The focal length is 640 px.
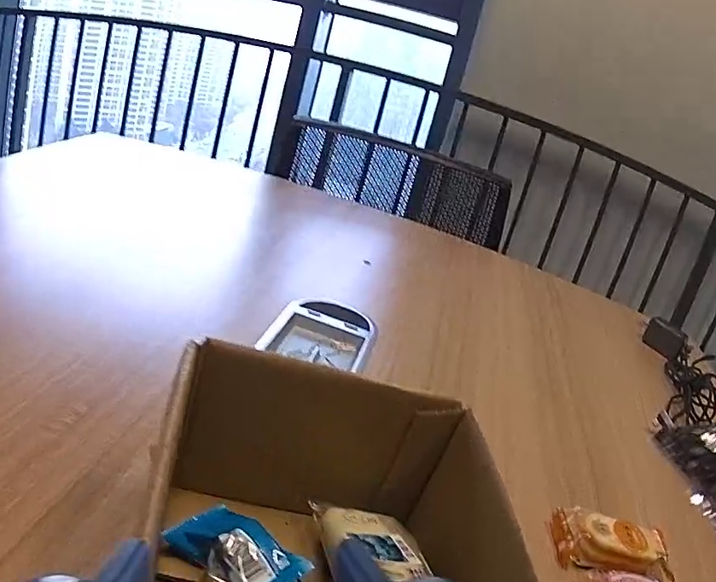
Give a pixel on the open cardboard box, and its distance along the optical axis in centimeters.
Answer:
[311,378], 32.7 centimeters

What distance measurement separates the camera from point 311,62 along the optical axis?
1.905m

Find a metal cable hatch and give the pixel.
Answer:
(320, 335)

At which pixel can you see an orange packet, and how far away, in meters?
(606, 538), 0.400 meters

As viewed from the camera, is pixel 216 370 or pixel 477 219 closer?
pixel 216 370

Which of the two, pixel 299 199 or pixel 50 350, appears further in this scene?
pixel 299 199

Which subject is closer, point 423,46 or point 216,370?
point 216,370

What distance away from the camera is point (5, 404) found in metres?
0.371

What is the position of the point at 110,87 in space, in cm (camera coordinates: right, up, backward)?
(-80.6, 72.5, -198.8)

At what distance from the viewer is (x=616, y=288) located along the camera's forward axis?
184.0 cm

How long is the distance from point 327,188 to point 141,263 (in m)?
0.679

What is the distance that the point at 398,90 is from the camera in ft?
6.075

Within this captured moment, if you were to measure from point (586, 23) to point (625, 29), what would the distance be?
120 mm

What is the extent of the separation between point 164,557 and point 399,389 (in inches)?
5.93

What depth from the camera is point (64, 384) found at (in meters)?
0.410

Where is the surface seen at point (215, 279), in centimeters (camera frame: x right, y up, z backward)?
(-14.6, 1.3, -64.7)

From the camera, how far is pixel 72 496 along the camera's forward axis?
12.54 inches

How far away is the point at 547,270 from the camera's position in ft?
6.138

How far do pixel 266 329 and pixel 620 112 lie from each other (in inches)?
62.15

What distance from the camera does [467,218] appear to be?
1246 millimetres
